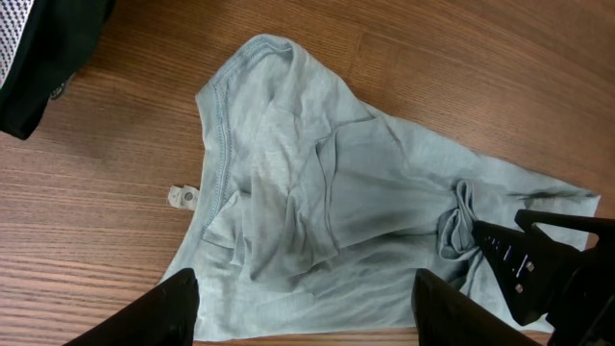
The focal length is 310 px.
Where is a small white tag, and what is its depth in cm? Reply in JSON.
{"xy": [183, 198], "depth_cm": 23.6}
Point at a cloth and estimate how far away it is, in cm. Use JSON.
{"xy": [344, 197], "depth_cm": 27.3}
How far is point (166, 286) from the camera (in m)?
0.078
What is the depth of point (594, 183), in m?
0.382
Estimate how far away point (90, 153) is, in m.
0.212
